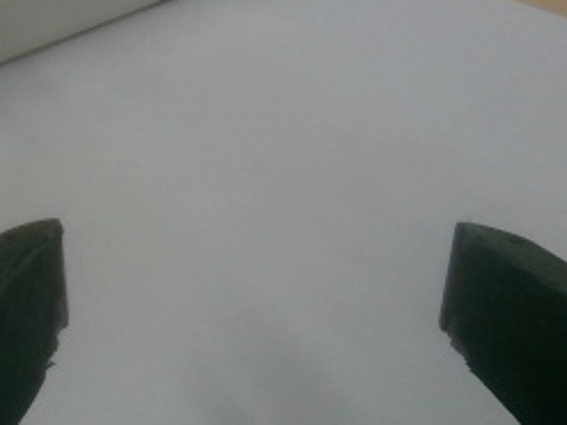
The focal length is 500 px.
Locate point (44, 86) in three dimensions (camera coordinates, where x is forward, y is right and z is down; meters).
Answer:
(0.323, -0.164, -0.087)

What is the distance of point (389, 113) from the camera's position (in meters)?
0.30

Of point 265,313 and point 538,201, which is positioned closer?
point 265,313

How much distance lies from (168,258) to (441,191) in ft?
0.45

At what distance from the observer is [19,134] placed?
0.29 meters

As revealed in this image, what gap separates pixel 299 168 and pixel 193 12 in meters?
0.20

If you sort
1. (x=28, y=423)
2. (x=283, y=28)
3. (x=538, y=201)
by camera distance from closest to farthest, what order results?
(x=28, y=423), (x=538, y=201), (x=283, y=28)

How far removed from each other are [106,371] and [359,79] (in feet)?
0.76

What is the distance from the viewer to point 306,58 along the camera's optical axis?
34.2cm

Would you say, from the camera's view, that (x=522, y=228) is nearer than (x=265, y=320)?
No

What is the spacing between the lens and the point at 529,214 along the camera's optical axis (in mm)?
250

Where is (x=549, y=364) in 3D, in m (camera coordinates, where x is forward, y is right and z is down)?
(0.080, 0.038, 0.022)

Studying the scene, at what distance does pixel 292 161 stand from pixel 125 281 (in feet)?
0.36

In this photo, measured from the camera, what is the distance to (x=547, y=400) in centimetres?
8.0

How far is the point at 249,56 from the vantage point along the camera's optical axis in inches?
13.56

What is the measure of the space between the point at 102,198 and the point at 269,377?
13.0 cm

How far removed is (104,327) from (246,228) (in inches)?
3.17

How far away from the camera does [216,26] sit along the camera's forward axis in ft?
1.23

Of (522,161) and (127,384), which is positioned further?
(522,161)

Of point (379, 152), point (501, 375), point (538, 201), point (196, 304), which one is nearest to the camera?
point (501, 375)

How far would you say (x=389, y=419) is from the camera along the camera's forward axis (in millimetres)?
183

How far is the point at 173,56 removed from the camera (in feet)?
1.13

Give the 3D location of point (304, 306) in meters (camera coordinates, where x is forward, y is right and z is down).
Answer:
(0.213, 0.008, 0.040)
